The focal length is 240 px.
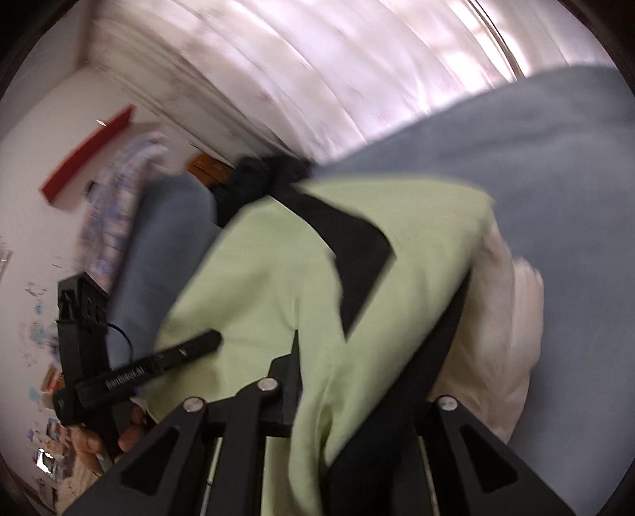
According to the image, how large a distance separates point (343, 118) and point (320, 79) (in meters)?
0.18

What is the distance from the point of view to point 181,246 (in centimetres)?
53.3

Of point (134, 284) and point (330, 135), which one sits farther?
point (330, 135)

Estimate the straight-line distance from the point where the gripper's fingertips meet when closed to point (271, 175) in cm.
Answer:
93.4

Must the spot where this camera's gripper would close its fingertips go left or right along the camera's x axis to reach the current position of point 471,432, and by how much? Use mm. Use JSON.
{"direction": "right", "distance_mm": 44}

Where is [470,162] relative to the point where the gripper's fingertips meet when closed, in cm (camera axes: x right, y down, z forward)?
(27.6, -23.7, 21.8)

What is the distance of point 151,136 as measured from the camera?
45.3 cm

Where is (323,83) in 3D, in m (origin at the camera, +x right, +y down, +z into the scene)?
(0.019, -0.687, 0.688)

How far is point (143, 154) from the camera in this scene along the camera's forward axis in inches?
16.71

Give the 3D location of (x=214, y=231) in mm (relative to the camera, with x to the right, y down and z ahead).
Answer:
(-306, -122, 664)

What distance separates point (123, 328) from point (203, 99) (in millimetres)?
1032

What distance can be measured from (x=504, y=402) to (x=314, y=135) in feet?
3.42

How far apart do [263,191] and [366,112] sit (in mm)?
505

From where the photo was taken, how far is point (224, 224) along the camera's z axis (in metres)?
0.91

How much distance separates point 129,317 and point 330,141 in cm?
94.1

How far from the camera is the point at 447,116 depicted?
1.654 feet

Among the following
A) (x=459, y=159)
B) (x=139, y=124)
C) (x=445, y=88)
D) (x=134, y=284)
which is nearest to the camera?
(x=459, y=159)

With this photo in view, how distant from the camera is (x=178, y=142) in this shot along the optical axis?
108.5cm

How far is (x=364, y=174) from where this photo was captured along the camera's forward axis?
2.047ft

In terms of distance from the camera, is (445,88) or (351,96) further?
(351,96)

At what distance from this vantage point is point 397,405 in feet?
0.20

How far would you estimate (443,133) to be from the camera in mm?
466

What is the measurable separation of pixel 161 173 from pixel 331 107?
647mm

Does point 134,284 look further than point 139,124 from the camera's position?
No

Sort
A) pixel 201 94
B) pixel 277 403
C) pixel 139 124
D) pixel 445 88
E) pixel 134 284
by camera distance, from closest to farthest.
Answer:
pixel 277 403 → pixel 134 284 → pixel 445 88 → pixel 201 94 → pixel 139 124

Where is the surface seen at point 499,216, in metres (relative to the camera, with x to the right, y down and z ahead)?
(0.241, -0.075, 0.250)

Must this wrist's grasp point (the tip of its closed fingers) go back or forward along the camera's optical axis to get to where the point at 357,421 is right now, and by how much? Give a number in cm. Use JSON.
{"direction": "back", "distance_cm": 6.9}
